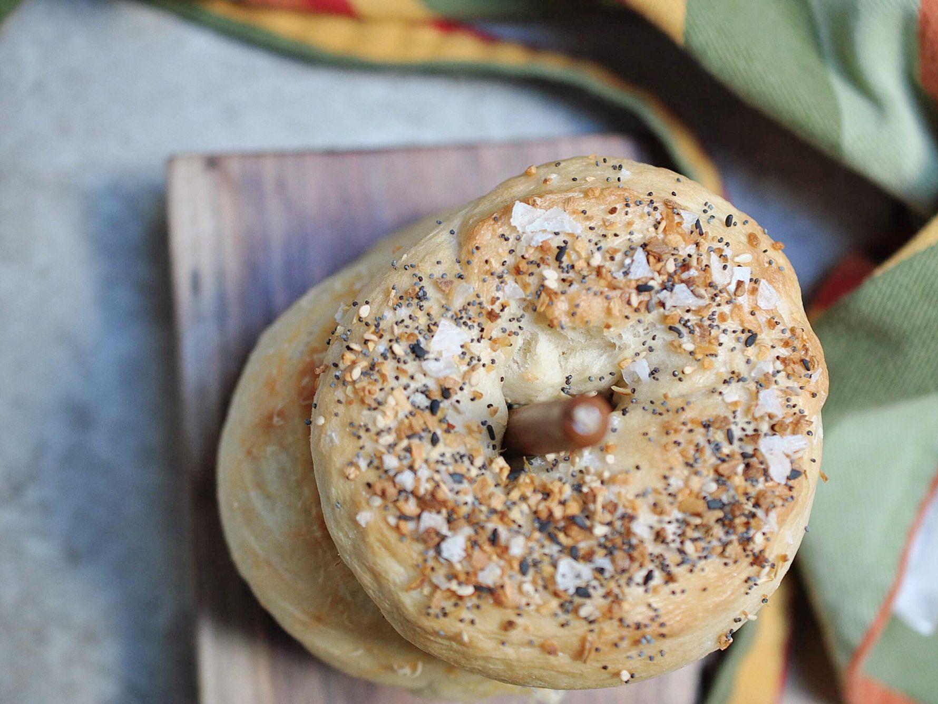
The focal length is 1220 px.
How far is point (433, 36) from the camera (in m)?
0.326
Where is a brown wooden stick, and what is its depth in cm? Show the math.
Location: (557, 425)
Edges: (503, 437), (610, 414)
Span in the image = √((610 − 503)² + (437 − 414)²) = 109 px
True span ≈ 1.9 cm
Depth = focal length × true span ÷ span in the image = 1220 × 1.9 ÷ 109 = 21.3 cm
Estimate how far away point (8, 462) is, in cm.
31.8
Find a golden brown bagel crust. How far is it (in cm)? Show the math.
Location: (613, 502)
Edges: (436, 654), (716, 195)
Span in the image = √((716 − 436)² + (654 − 195)²) = 538 px
True span ≈ 9.8 cm
Depth = focal length × true span ÷ span in the image = 1220 × 9.8 ÷ 538 = 22.2 cm
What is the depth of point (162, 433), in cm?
32.3
